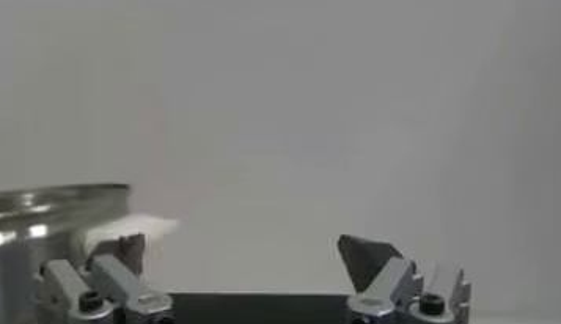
Estimate depth: the point at (245, 263). In inches, please. Tell me briefly.
Answer: 28.5 in, roughly.
Estimate depth: the point at (277, 109). In inches, please. Tell me briefly.
Answer: 27.5 in, roughly.
Estimate depth: the point at (38, 151). In inches, please. Tell me briefly.
Answer: 30.1 in, roughly.
Estimate depth: the point at (159, 131). In inches, please. Tell me briefly.
Answer: 28.7 in, roughly.
Estimate depth: the point at (436, 112). In inches, please. Tell me briefly.
Answer: 26.6 in, roughly.
Estimate depth: the point at (447, 206). In inches, please. Tell me briefly.
Answer: 26.9 in, roughly.
So how far away from us is the point at (46, 178) in this picture? In inches, please. Answer in a sentence.
Answer: The camera is 30.1 in from the point at (46, 178).
How far is the point at (245, 263) from the point at (447, 206)? In inches, please. Tell me briefly.
Answer: About 10.8 in apart.
